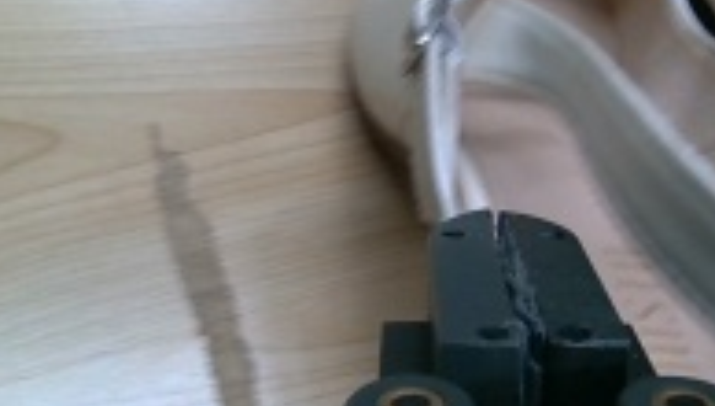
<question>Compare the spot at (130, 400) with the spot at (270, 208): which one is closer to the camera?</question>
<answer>spot at (130, 400)</answer>
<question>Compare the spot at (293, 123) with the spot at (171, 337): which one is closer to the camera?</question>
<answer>spot at (171, 337)</answer>
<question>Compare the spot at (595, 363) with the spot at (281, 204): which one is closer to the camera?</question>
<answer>spot at (595, 363)</answer>
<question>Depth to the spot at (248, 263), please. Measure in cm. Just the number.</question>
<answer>17.0</answer>
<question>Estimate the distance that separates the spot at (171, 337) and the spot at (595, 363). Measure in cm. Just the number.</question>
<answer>9.8</answer>
